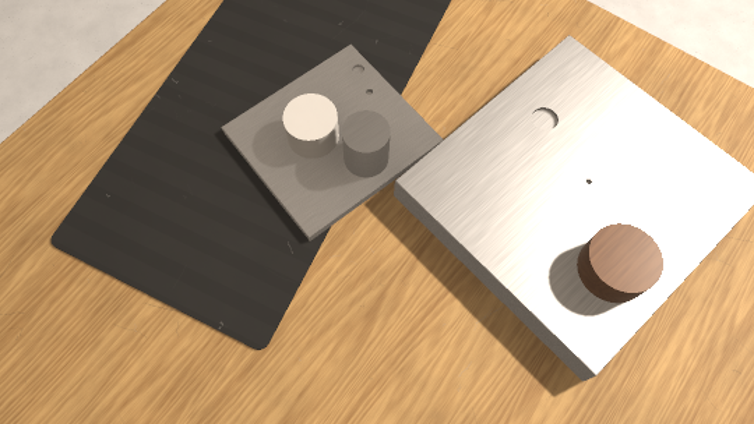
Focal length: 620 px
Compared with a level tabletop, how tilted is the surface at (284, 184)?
0°
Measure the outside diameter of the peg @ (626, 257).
5.1 centimetres
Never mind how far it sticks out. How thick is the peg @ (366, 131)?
3.8 centimetres
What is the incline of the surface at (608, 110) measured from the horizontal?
0°
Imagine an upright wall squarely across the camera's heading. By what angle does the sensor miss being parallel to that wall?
68°
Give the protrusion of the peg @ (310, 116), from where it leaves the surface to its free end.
3.2 centimetres
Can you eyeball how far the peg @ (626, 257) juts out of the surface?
2.8 centimetres
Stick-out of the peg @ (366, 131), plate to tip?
4.5 centimetres
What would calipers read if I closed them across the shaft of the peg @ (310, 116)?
4.5 centimetres
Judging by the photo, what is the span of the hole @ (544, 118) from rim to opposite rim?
2.2 centimetres
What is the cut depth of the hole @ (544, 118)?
0.4 centimetres
